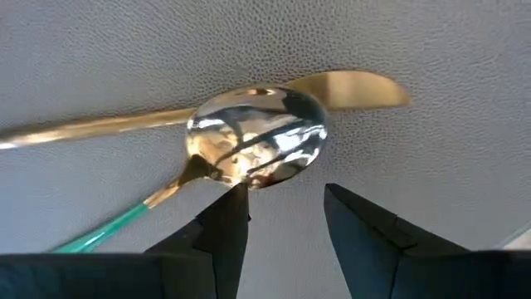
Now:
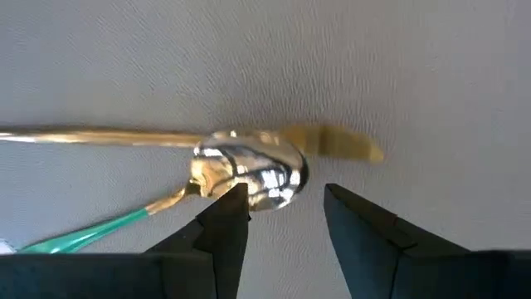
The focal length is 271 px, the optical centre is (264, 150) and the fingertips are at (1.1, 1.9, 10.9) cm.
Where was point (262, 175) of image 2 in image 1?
[276, 138]
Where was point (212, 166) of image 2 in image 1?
[211, 140]
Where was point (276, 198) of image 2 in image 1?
[296, 160]
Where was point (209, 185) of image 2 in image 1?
[211, 163]
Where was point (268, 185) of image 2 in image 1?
[284, 148]
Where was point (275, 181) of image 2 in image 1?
[294, 140]
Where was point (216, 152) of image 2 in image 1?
[215, 121]
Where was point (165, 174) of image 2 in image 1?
[159, 159]
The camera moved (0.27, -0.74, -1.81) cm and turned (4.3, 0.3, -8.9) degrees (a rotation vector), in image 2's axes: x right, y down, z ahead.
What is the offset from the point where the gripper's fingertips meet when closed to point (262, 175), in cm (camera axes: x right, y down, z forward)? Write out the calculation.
Same point in image 1: (276, 138)
Lens distortion: small
With the camera's turn undone = (276, 138) rotated by (-4.3, -0.3, 8.9) degrees = (275, 160)
Shift in y = 160 - 175 = -15 px
Pixels from centre = 160 - 150 = 10 px
Depth = (focal length * move down - pixels from centre * move ahead) / shift = (271 * (-0.74) - 10 * (-1.81)) / (-15) = (-200.54 - (-18.1)) / (-15) = -182.44 / (-15) = 12.2 cm
Right of the camera = (x - centre x) * depth / focal length = (262 - 264) * 12.2 / 271 = -0.1 cm
Down from the camera = (y - centre y) * depth / focal length = (175 - 150) * 12.2 / 271 = 1.1 cm
Offset = (right, down, depth) - fingertips = (-0.1, 1.1, 12.2) - (1.1, 1.9, 10.9) = (-1.2, -0.8, 1.3) cm
Between the fingers? maybe
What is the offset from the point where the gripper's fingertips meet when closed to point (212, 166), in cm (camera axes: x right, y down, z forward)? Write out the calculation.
Same point in image 1: (211, 140)
Lens distortion: small
With the camera's turn undone = (211, 140) rotated by (-4.3, -0.3, 8.9) degrees = (210, 152)
Shift in y = 152 - 166 = -14 px
Pixels from centre = 152 - 150 = 2 px
Depth = (focal length * move down - pixels from centre * move ahead) / shift = (271 * (-0.74) - 2 * (-1.81)) / (-14) = (-200.54 - (-3.62)) / (-14) = -196.92 / (-14) = 14.1 cm
Right of the camera = (x - centre x) * depth / focal length = (212 - 264) * 14.1 / 271 = -2.7 cm
Down from the camera = (y - centre y) * depth / focal length = (166 - 150) * 14.1 / 271 = 0.8 cm
Offset = (right, down, depth) - fingertips = (-2.7, 0.8, 14.1) - (1.1, 1.9, 10.9) = (-3.8, -1.1, 3.2) cm
Between the fingers? no
